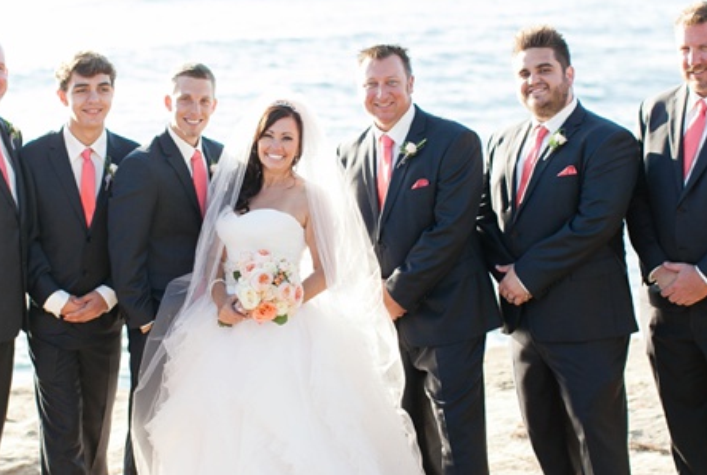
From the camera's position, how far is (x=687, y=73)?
551cm

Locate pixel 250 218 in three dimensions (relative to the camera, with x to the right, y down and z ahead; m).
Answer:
(-0.46, -0.09, 5.40)

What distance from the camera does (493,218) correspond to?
5.72 meters

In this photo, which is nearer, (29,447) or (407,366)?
(407,366)

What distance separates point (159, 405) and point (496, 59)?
23239 mm

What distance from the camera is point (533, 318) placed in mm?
5481

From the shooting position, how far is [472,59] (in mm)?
27714

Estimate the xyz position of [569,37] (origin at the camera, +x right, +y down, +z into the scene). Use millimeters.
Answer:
(5323, -4939, 30300)

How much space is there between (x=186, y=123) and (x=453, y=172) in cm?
125

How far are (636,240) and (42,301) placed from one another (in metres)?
2.74

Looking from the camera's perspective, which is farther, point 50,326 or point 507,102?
point 507,102

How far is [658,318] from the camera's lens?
18.6 ft

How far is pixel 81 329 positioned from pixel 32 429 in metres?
3.09

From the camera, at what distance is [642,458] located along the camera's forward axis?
7.34 metres

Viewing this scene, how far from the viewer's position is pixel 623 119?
22339mm

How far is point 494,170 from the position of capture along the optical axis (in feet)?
18.8

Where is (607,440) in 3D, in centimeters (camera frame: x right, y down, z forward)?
(113, 90, 544)

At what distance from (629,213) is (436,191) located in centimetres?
92

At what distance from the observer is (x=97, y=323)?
559 cm

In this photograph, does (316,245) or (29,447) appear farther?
(29,447)

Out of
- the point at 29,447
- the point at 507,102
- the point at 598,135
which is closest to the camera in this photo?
the point at 598,135

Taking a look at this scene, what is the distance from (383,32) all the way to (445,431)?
2599cm

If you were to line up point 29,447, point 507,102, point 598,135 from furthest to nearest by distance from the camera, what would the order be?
point 507,102 → point 29,447 → point 598,135
